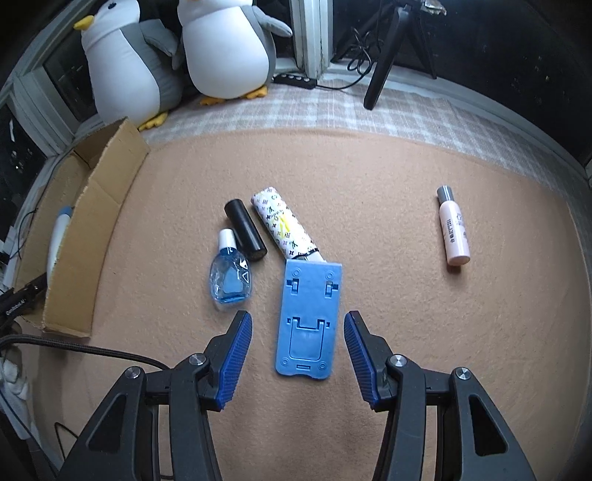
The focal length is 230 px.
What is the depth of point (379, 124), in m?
0.230
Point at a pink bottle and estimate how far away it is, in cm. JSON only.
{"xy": [453, 231], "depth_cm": 15.1}
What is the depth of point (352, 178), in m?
0.196
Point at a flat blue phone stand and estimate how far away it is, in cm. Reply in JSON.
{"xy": [309, 318], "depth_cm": 14.3}
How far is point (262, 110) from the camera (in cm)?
25.2
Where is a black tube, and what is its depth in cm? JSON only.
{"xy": [245, 229], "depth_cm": 16.7}
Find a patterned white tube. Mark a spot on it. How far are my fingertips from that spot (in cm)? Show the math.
Where the fingertips would meet: pixel (299, 319), depth ≈ 12.9 cm
Patterned white tube: pixel (283, 224), depth ≈ 17.0 cm
Ahead = object depth - fingertip depth = 17.0 - 12.9 = 4.1 cm
Right of the fingertips ≈ -1.2 cm
Down from the fingertips ≈ -6.1 cm
Straight-line distance = √(ahead² + right² + down²) = √(4.1² + (-1.2)² + (-6.1)²) = 7.4 cm
